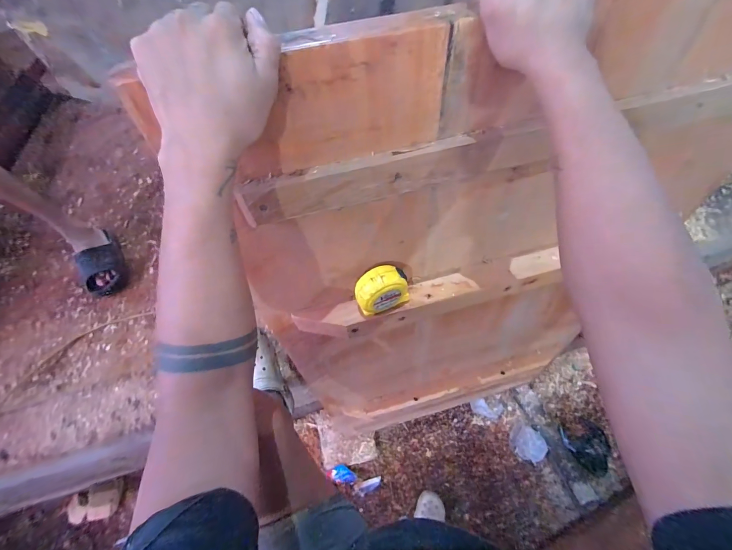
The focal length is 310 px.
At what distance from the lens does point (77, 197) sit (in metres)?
1.24

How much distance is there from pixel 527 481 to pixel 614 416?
1273 mm

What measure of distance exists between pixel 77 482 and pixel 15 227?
0.94m

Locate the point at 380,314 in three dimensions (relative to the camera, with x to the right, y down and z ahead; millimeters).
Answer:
(23, 63, 484)

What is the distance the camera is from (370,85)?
10.61 inches

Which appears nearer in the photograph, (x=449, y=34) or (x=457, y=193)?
(x=449, y=34)

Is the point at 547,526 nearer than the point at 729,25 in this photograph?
No

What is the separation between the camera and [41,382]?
852 millimetres

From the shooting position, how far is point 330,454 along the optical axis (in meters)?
1.19

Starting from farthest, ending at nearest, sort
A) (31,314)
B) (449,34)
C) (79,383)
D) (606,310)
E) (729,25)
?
(31,314), (79,383), (729,25), (449,34), (606,310)

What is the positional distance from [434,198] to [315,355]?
394 millimetres

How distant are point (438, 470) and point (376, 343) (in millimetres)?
906

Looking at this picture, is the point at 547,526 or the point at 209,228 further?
the point at 547,526

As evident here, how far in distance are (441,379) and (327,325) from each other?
56.2cm

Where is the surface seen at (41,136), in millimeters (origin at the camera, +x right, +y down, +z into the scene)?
(-1619, -691, 1541)

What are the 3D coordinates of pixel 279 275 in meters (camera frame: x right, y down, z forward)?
(-0.118, 0.001, 0.423)

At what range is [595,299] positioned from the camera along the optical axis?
22.9cm

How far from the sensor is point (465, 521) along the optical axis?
1164mm

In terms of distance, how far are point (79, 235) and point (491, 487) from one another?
5.711 feet

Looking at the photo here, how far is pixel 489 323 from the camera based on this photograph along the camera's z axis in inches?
29.18

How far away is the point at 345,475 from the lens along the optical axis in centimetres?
121.0

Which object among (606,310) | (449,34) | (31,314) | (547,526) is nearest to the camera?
(606,310)

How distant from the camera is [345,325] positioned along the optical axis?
0.48 m
